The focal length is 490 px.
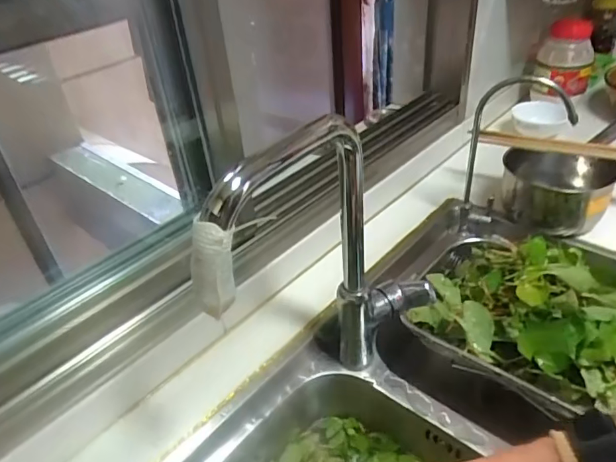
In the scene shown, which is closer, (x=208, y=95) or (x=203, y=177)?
(x=208, y=95)

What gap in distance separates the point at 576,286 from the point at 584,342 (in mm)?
78

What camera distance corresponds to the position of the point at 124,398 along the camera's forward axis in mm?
555

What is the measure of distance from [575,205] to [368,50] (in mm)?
1570

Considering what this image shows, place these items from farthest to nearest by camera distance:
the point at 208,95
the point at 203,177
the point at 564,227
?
1. the point at 564,227
2. the point at 203,177
3. the point at 208,95

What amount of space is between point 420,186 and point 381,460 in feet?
1.556

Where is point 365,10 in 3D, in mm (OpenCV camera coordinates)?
(219, -840, 1868)

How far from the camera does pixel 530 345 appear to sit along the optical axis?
1.897 feet

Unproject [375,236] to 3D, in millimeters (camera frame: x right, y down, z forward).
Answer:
(124, 10, 900)

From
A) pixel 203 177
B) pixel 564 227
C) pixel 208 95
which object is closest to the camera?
pixel 208 95

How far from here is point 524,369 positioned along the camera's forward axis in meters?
0.585

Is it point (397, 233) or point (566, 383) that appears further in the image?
point (397, 233)

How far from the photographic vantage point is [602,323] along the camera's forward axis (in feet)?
1.932

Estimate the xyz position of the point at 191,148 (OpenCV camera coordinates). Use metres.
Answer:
(-0.136, -0.096, 0.568)

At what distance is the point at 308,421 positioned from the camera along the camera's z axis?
0.653 m

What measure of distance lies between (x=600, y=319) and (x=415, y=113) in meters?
0.479

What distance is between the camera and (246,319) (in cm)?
64.4

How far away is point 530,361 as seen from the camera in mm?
582

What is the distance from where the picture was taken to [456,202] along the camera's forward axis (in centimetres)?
85.7

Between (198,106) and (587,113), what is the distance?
923 millimetres

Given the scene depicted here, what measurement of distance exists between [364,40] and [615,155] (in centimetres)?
145.7

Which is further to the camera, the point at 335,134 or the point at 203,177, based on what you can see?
the point at 203,177

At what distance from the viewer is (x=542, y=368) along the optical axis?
576mm
